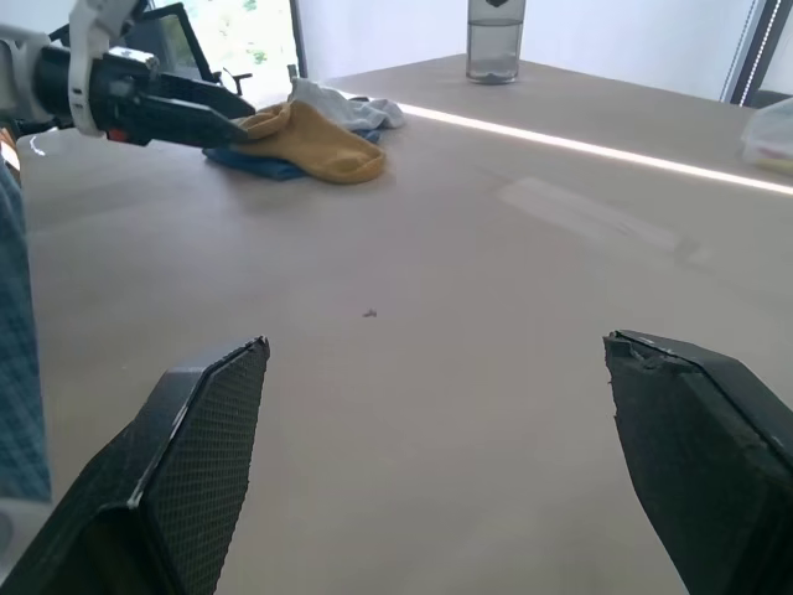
Operator: What's the span of the sock along its longest direction?
Robot: 15.1 cm
Operator: Give me the depth of the sock.
Robot: 50.6 cm
